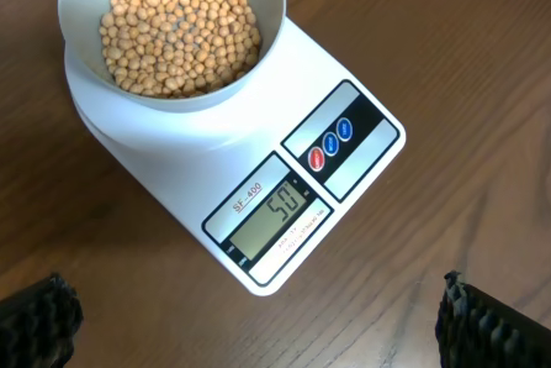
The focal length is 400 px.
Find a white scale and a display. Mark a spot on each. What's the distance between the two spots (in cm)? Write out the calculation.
White scale: at (260, 164), depth ≈ 25.7 cm
Display: at (285, 201), depth ≈ 25.6 cm
Offset in the image plane ≈ 2.8 cm
Depth offset = 25.7 - 25.6 = 0.1 cm
Straight-line distance = √(offset in the image plane² + depth offset²) = √(2.8² + 0.1²) = 2.8 cm
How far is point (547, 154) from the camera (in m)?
0.30
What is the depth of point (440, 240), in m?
0.28
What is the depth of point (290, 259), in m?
0.25
